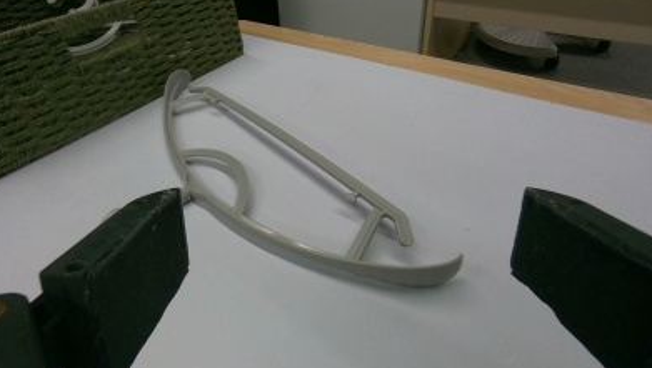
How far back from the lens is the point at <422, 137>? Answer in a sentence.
In camera coordinates, the point at <422, 137> has a depth of 36.7 centimeters.
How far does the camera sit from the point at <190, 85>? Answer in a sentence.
The depth of the point at <190, 85> is 48.3 centimeters.
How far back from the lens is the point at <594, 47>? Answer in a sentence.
In this image, the depth of the point at <594, 47> is roughly 174.2 centimeters.
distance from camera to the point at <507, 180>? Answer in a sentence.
The distance from the camera to the point at <507, 180> comes out to 31.5 centimeters.
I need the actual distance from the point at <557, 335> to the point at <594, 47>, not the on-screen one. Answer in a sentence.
The Euclidean distance from the point at <557, 335> to the point at <594, 47> measures 204.6 centimeters.
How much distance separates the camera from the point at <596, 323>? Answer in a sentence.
The point at <596, 323> sits 7.3 centimeters from the camera.
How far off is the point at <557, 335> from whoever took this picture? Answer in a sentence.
The scene depth at the point at <557, 335> is 21.7 centimeters.
